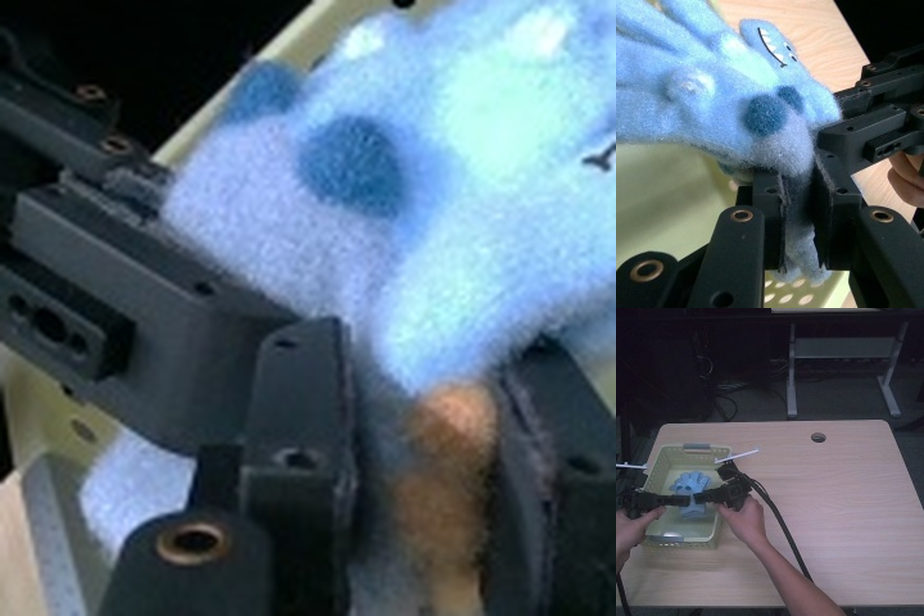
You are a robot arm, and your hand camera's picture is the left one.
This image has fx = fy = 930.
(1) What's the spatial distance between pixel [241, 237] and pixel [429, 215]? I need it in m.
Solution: 0.027
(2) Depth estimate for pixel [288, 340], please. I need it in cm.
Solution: 9.5
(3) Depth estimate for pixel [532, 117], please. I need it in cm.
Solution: 11.9
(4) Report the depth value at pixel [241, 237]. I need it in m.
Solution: 0.129
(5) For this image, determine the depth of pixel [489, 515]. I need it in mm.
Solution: 92
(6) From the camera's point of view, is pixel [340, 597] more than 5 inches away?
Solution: No
